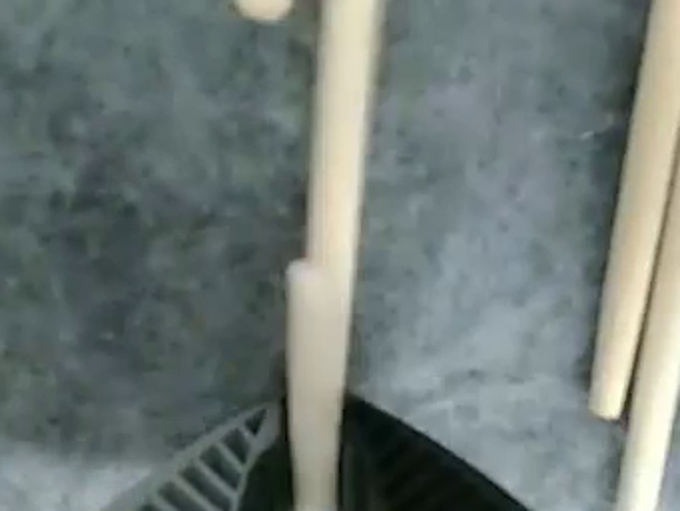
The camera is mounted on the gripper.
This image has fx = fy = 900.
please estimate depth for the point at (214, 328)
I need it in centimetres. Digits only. 13
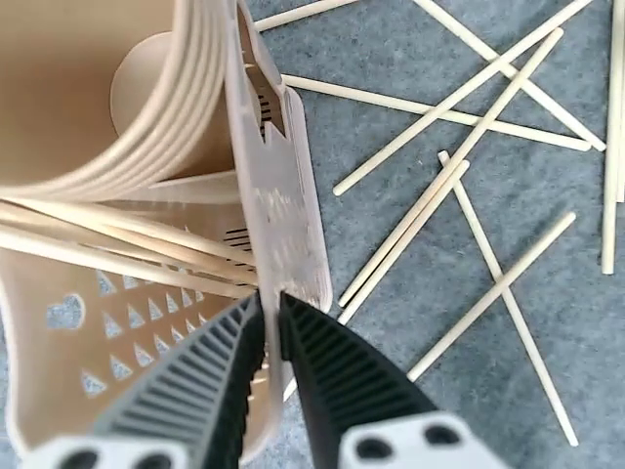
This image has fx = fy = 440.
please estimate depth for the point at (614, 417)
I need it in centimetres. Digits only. 28
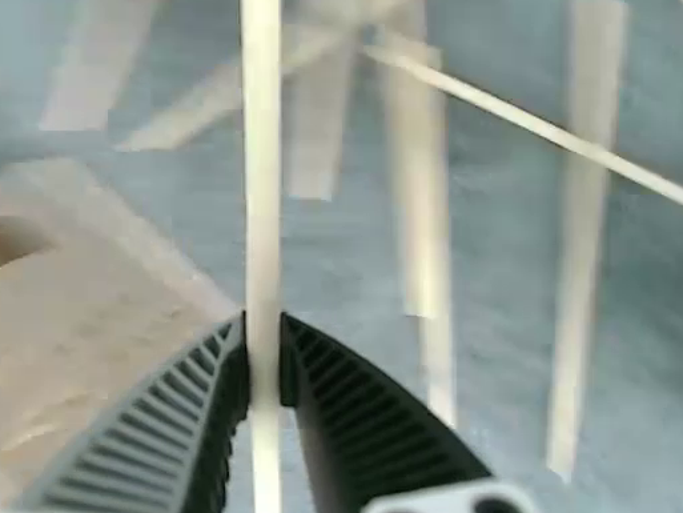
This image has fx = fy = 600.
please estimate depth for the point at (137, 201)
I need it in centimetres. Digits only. 27
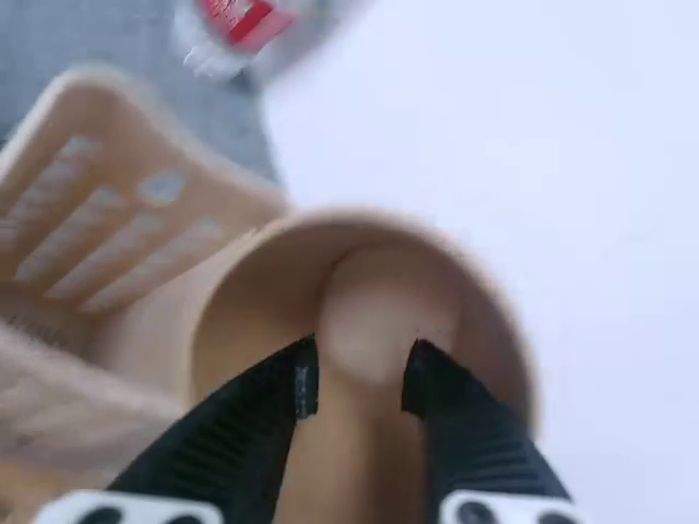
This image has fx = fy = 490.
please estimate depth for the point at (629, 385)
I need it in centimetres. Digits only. 28
